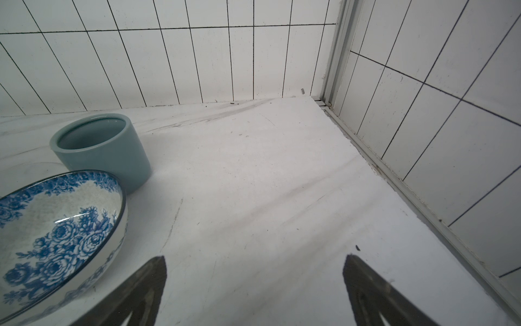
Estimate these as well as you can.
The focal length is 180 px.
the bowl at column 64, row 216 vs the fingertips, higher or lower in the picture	higher
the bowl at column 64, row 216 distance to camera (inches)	7.6
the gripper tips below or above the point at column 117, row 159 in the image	below
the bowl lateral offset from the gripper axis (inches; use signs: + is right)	-8.0
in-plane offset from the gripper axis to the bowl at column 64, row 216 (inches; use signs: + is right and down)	-8.0, 1.8
